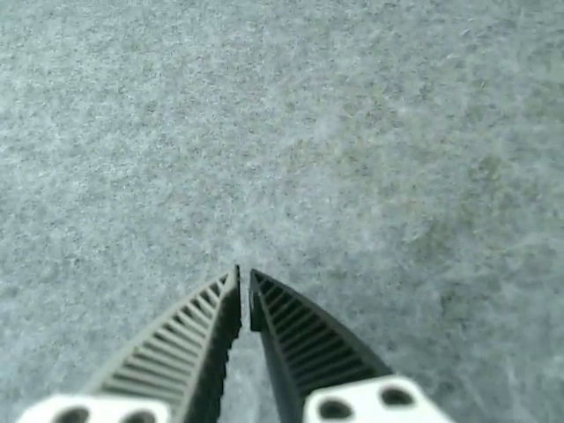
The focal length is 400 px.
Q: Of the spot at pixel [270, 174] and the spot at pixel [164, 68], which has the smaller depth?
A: the spot at pixel [270, 174]
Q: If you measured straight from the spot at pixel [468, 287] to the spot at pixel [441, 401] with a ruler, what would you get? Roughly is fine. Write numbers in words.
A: five centimetres
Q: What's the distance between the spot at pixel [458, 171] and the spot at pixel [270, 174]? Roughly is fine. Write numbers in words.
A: nine centimetres
